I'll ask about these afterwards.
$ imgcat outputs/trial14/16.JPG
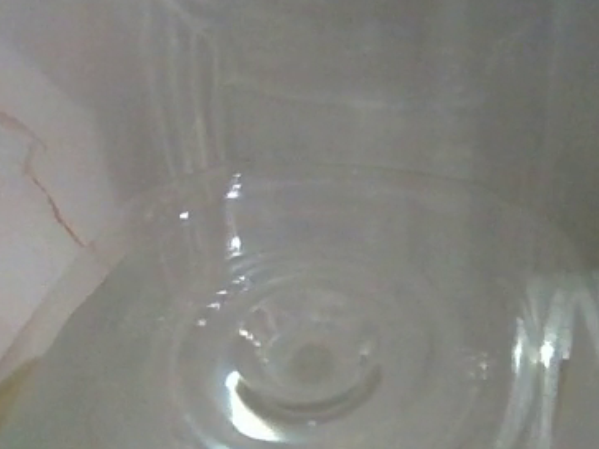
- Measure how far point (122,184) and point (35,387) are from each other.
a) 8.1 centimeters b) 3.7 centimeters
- b)
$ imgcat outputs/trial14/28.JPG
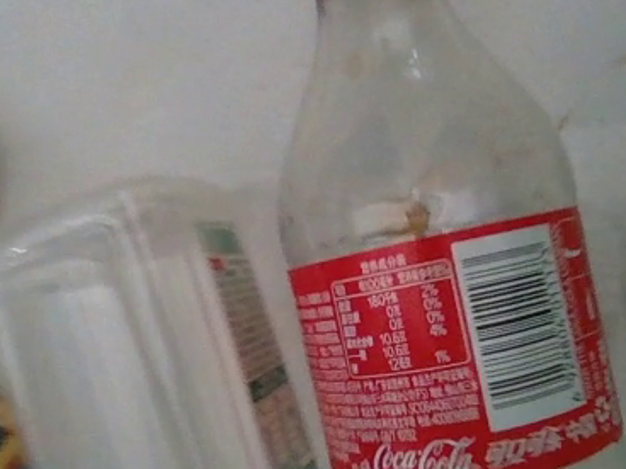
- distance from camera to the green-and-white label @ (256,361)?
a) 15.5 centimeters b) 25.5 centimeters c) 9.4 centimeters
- a)
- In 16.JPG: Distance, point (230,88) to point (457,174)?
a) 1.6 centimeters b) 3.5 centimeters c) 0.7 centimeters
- b)
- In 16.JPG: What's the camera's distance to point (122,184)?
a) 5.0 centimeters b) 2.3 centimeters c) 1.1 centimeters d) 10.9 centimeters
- d)
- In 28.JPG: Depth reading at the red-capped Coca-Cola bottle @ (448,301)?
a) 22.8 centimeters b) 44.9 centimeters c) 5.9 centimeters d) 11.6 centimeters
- d)
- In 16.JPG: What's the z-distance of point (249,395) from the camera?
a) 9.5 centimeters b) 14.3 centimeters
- a)
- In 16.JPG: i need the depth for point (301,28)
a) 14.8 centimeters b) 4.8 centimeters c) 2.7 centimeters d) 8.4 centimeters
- d)
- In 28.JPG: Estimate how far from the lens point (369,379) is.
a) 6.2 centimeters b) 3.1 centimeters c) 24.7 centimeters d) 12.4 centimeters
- d)
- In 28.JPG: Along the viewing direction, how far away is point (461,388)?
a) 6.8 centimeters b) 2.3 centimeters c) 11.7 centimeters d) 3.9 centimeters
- c)
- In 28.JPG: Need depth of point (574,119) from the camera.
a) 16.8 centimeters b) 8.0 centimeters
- a)
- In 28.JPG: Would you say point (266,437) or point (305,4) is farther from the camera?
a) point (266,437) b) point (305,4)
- b)
